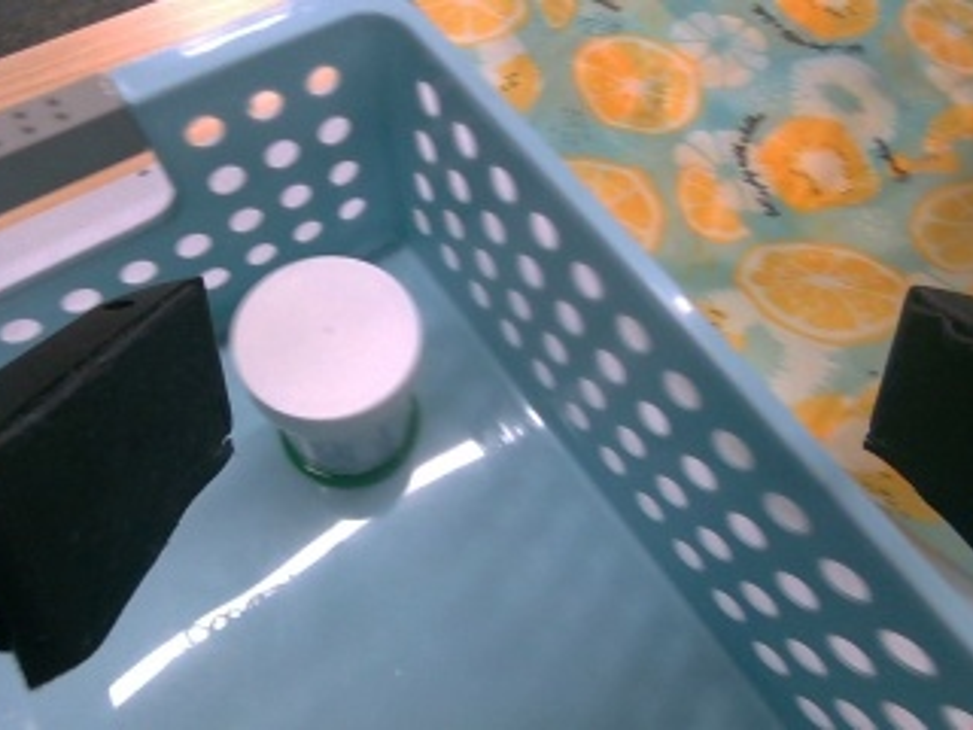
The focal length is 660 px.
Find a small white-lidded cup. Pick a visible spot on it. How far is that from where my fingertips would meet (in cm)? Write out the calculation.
Where the fingertips would meet: at (533, 336), depth ≈ 10.8 cm
Small white-lidded cup: at (326, 366), depth ≈ 14.0 cm
Forward = object depth − fingertip depth = 14.0 − 10.8 = 3.2 cm
Right of the fingertips ≈ -4.2 cm
Down from the fingertips ≈ 0.5 cm
Distance = √(forward² + right² + down²) = √(3.2² + (-4.2)² + 0.5²) = 5.3 cm
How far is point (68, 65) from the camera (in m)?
0.270
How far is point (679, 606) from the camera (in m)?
0.179
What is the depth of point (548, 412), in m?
0.190
